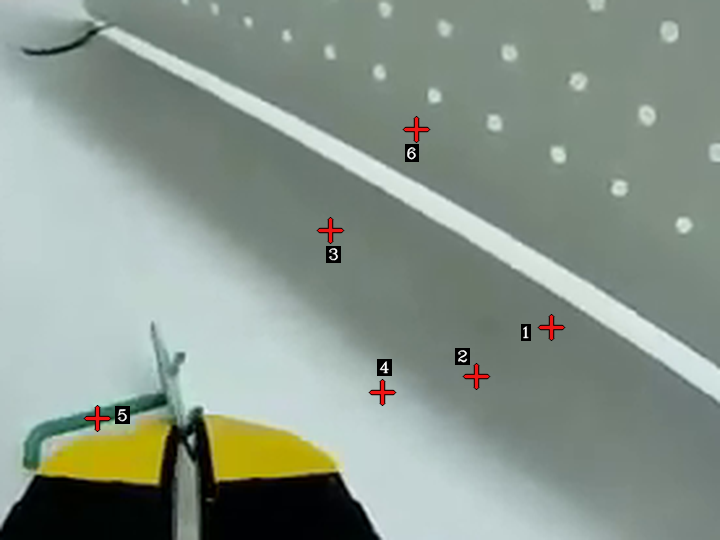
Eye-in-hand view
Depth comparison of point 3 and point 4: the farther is point 3.
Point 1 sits 0.189 m from the camera.
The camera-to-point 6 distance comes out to 0.210 m.
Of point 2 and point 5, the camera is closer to point 5.
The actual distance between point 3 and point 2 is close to 0.080 m.
